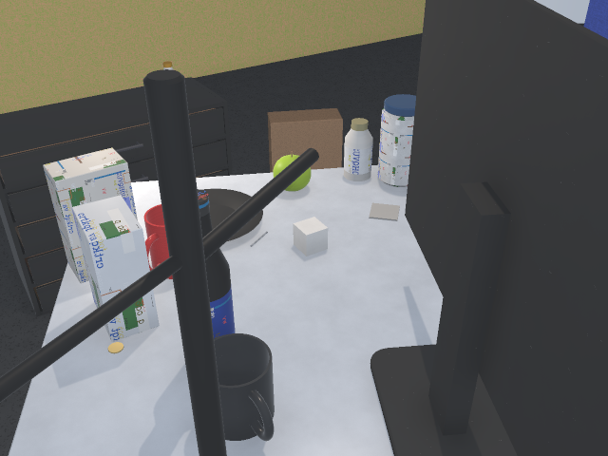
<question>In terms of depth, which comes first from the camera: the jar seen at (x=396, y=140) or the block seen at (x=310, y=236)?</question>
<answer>The block.</answer>
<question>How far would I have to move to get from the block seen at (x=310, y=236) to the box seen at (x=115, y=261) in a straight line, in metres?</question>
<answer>0.305 m.</answer>
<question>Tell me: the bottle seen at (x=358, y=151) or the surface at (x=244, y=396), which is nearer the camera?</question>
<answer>The surface at (x=244, y=396).</answer>
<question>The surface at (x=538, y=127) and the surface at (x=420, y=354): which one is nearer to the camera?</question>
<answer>The surface at (x=538, y=127).</answer>
